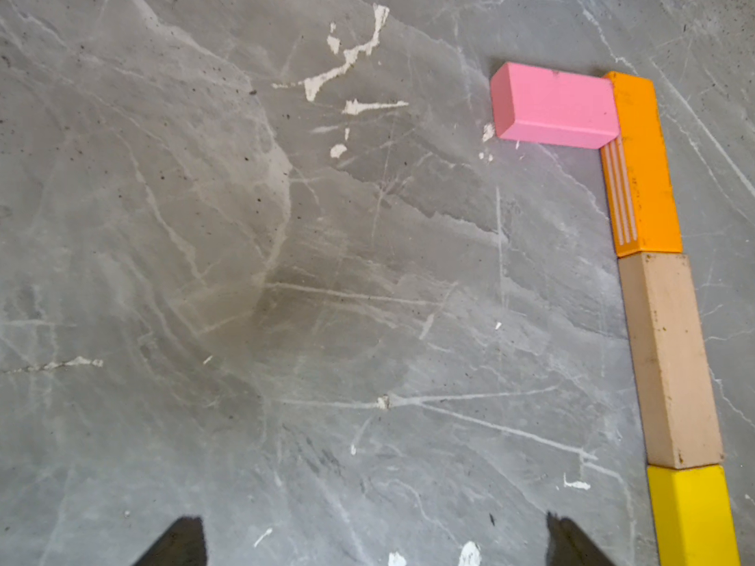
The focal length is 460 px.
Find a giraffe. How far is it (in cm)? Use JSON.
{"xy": [672, 384], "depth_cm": 20.1}
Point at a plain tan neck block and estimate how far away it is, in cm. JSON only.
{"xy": [669, 342], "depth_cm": 20.5}
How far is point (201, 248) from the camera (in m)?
0.162
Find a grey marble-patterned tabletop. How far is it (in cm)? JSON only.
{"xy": [61, 242], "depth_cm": 14.9}
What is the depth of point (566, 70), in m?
0.238
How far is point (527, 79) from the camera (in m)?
0.208
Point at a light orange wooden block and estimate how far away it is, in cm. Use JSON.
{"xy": [643, 163], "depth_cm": 22.2}
